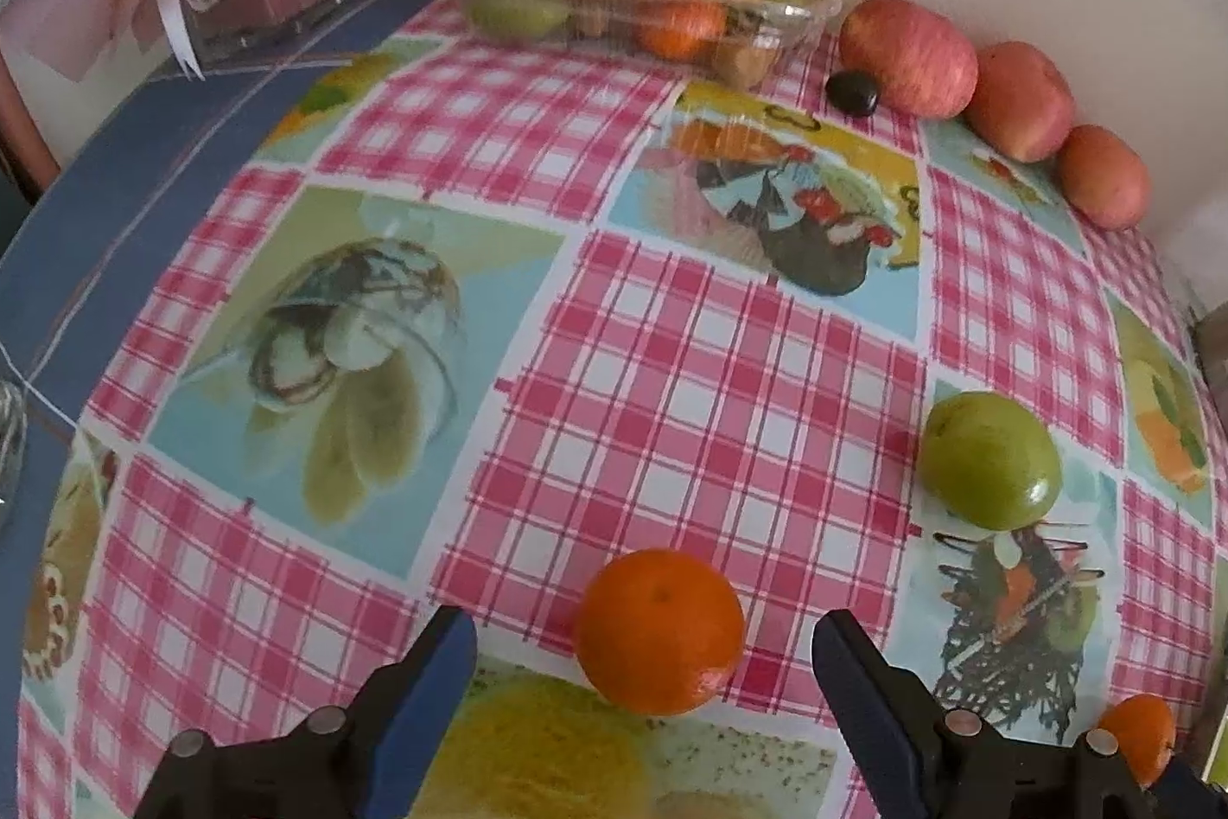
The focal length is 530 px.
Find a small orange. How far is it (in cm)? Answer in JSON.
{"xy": [661, 623], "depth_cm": 10.0}
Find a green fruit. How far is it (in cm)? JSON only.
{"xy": [987, 458], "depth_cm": 12.0}
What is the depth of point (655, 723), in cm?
12.0
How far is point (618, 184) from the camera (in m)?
0.166
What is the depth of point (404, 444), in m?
0.133
